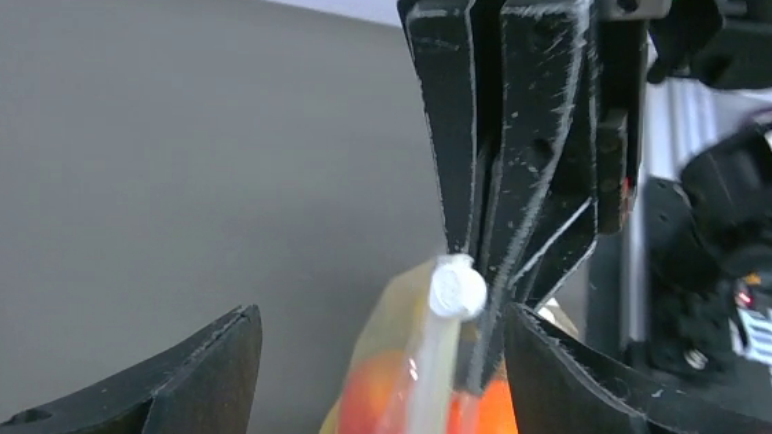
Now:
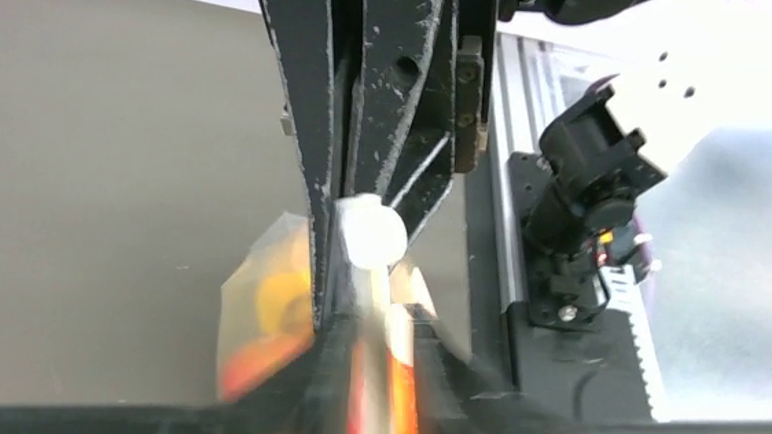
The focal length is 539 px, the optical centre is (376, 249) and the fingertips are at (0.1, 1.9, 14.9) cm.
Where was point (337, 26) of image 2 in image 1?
[480, 112]
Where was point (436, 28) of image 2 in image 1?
[570, 112]
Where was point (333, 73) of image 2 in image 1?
[476, 151]
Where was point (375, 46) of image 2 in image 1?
[514, 128]
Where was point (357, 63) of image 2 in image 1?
[497, 144]
